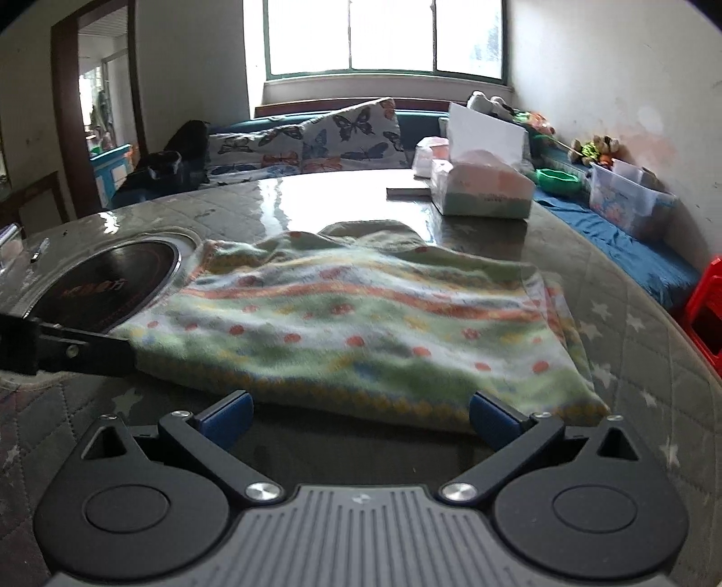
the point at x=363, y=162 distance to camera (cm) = 178
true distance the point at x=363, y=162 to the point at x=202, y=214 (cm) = 154
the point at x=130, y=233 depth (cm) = 42
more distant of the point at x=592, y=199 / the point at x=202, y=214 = point at x=592, y=199
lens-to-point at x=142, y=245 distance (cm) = 38
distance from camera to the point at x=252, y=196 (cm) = 49
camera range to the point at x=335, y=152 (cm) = 176
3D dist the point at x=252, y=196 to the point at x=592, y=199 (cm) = 167
